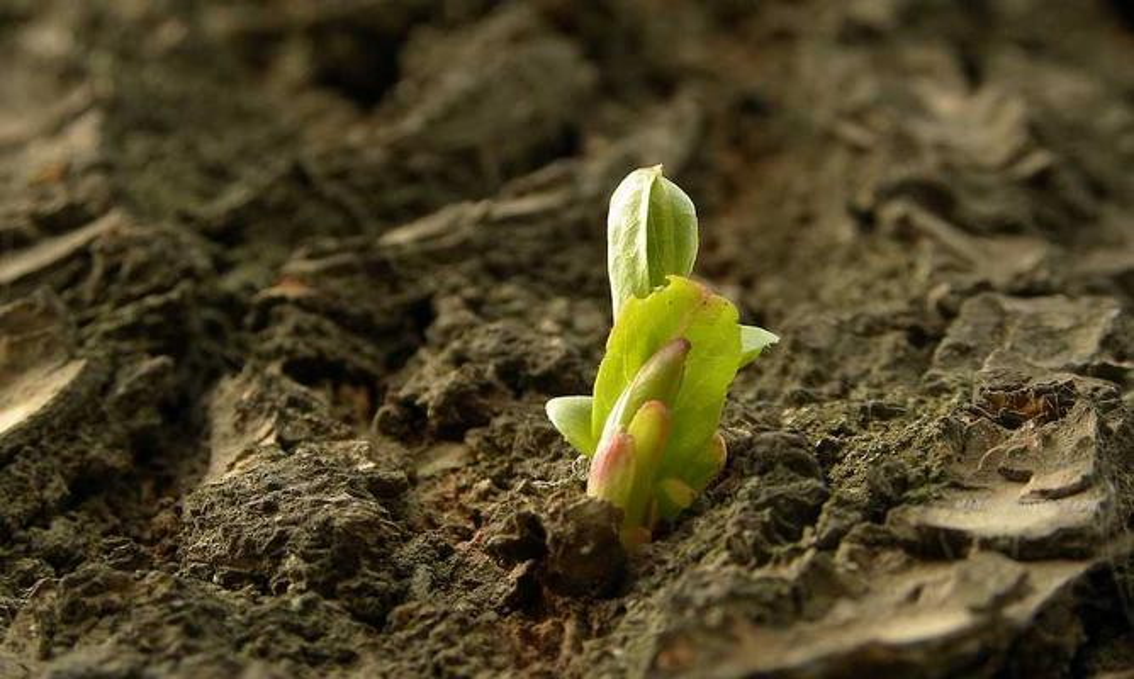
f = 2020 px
Query: Please estimate the real-world length of the clod of dirt at column 301, row 527, taking its longest visible dimension. I need it in centimeters.
Result: 1.8
Query: Give me a length estimate for the green sprout at column 656, row 365. I need it in centimeters.
Result: 3.0
Query: How much is the width of the green leaf at column 700, row 362 (centimeters)?
Result: 1.1
Query: Estimate the true distance between the green leaf at column 700, row 362 and the clod of dirt at column 301, row 527. I need it in centimeters.
Result: 3.5
Query: How wide should I open the fingers to get around the green sprout at column 656, row 365 (centimeters)?
Result: 1.9
